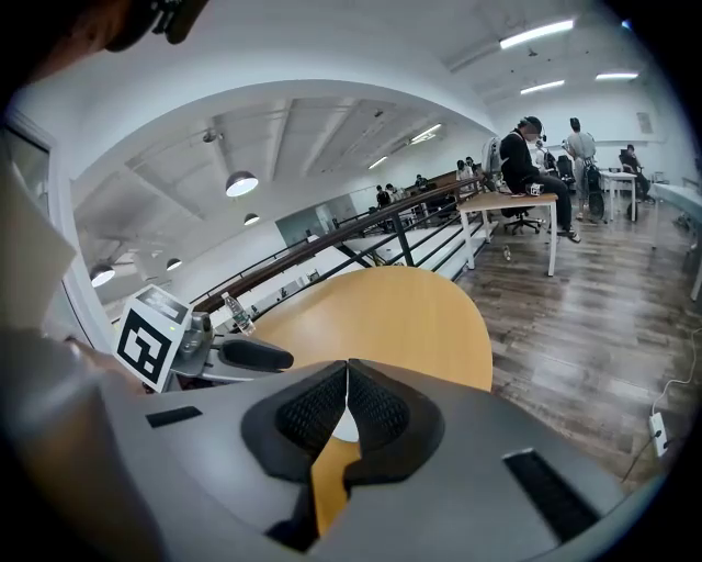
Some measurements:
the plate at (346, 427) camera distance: 22 cm.
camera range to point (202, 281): 487 cm.
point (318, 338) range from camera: 50 cm.
